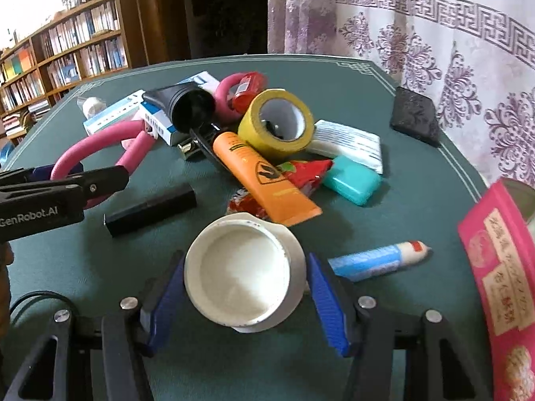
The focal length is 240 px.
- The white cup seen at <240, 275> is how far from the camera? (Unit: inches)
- It's about 4.4in away.
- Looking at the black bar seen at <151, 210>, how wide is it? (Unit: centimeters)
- 2.1cm or so.
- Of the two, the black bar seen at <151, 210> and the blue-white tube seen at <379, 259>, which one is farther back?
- Looks like the black bar.
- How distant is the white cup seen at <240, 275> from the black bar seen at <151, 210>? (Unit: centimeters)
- Best guess: 11.0cm.
